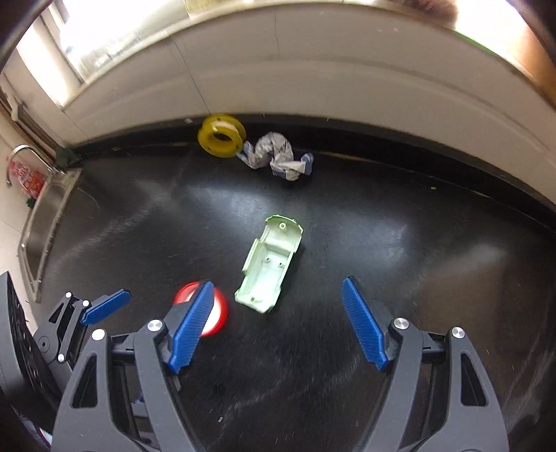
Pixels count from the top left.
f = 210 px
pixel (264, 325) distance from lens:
176 millimetres
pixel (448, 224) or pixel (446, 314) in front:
pixel (446, 314)
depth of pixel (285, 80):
176 millimetres
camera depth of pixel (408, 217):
192 millimetres
